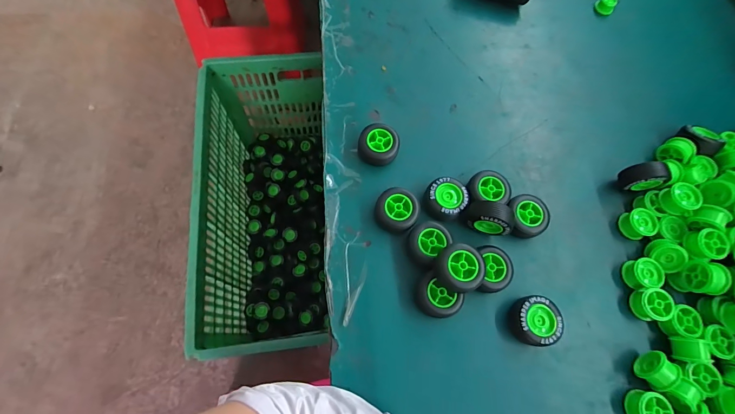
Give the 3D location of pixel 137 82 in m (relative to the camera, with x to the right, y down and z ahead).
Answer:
(-0.793, -0.430, 1.189)

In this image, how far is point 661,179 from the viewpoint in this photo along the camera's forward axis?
0.386 metres

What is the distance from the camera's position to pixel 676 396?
0.332 meters

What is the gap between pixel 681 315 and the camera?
35.4 centimetres

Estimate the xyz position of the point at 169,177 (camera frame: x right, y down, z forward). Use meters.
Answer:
(-0.620, -0.092, 1.081)

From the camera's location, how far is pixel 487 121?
0.456 meters

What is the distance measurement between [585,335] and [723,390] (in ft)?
0.416

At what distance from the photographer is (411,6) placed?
1.669 ft

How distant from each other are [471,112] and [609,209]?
0.205 metres

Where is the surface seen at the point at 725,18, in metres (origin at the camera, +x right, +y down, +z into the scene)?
(0.567, -0.299, 0.547)

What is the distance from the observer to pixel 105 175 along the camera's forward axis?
1.079 metres

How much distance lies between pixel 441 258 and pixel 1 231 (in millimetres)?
1298

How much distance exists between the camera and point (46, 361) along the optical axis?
2.985 ft

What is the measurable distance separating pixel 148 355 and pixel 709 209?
1.178 metres

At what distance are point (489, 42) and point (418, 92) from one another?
142 millimetres

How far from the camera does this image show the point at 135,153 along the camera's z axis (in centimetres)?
110.5

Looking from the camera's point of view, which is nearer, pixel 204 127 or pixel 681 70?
pixel 681 70

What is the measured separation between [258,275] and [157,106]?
0.683 metres

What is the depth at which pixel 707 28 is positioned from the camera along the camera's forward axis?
0.553 metres

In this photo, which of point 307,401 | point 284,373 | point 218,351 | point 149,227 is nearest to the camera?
point 307,401

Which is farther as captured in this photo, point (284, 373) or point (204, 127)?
point (284, 373)

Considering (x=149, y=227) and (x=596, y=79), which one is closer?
(x=596, y=79)

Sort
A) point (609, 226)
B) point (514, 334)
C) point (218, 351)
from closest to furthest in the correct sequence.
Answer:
point (514, 334)
point (609, 226)
point (218, 351)
